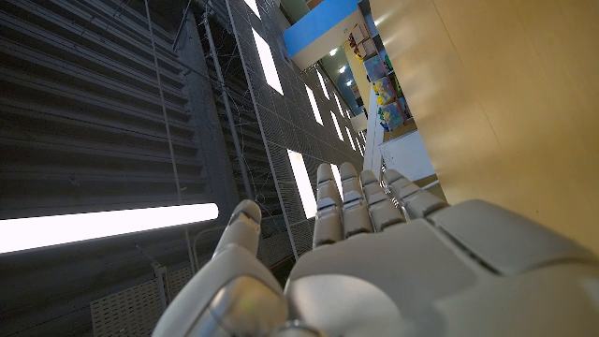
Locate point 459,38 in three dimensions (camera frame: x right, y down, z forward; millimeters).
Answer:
(309, -252, 406)

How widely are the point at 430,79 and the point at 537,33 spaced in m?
0.450

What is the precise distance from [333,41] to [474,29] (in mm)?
6088

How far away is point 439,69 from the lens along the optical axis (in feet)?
1.823

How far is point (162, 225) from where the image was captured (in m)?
1.484

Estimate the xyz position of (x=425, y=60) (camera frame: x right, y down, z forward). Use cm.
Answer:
(37.9, -33.3, 63.3)

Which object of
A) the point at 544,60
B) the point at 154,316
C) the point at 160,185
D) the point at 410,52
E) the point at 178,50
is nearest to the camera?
the point at 544,60

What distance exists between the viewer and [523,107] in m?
0.305

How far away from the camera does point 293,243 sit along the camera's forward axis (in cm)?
286.3

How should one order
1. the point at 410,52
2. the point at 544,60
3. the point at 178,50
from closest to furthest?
the point at 544,60 < the point at 410,52 < the point at 178,50

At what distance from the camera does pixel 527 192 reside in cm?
37.3

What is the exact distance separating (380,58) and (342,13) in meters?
1.474

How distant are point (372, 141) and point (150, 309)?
15.610 feet

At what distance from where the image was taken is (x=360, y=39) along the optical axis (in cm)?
500.1

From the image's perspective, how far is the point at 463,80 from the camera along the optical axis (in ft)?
1.462

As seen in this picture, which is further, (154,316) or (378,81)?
(378,81)

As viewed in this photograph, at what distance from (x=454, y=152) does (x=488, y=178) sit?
0.194m

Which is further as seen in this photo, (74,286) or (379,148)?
(379,148)

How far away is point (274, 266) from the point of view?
2617 mm

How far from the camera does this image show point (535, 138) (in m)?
0.304

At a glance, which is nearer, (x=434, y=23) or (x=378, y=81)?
(x=434, y=23)

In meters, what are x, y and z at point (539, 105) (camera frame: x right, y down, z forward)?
(0.316, -0.090, 0.275)

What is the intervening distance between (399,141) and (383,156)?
47.5cm
